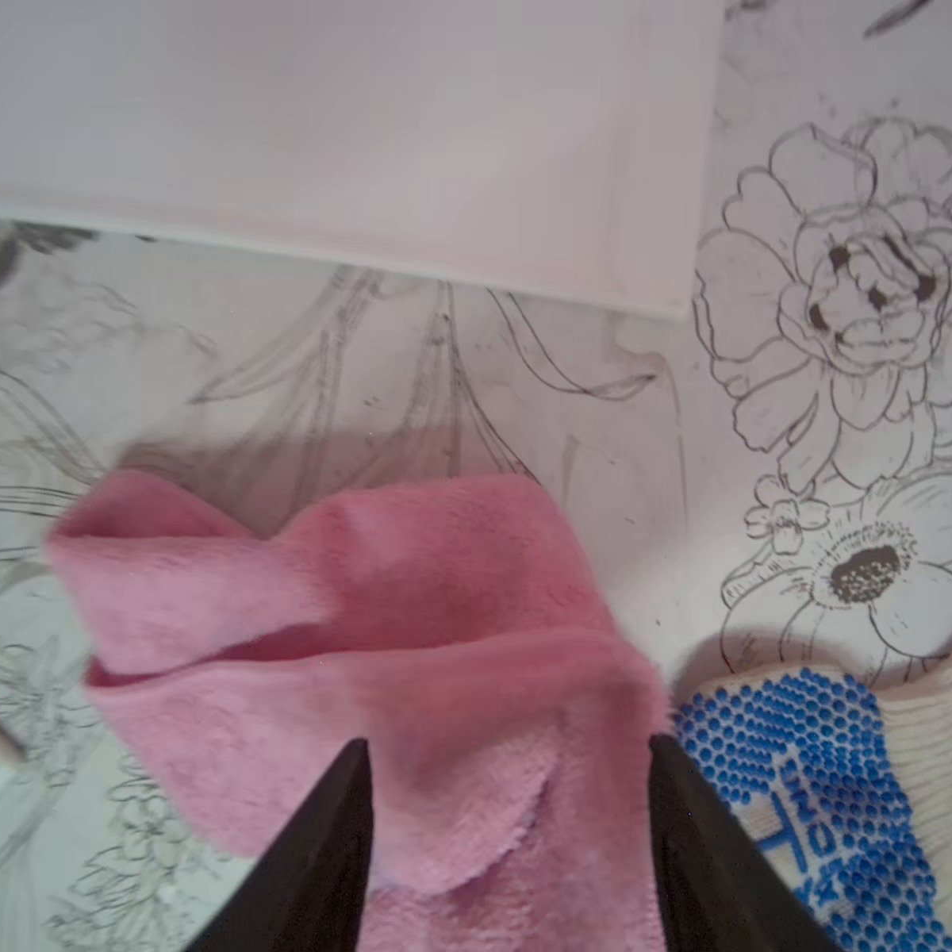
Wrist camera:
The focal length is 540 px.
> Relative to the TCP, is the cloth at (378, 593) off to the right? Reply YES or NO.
NO
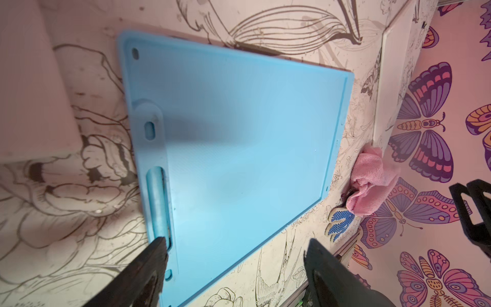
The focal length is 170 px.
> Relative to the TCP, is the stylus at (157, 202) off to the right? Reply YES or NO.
NO
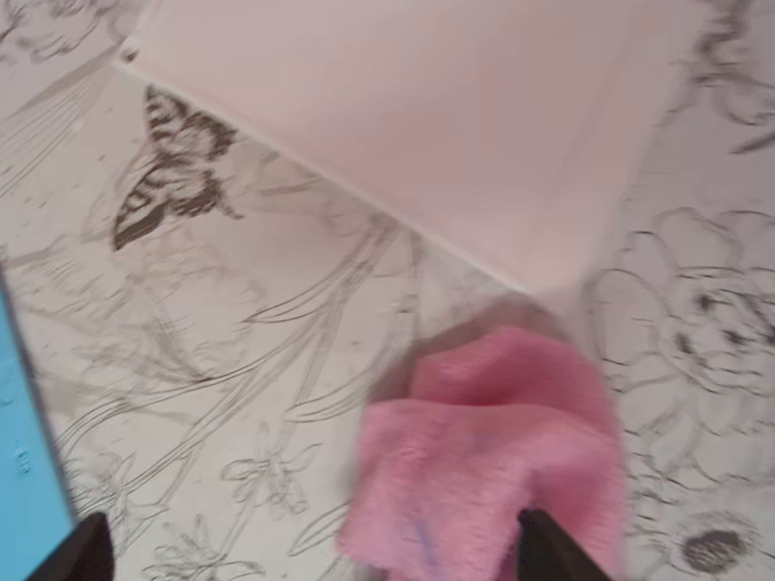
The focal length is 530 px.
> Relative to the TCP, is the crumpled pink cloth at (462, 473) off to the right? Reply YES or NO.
YES
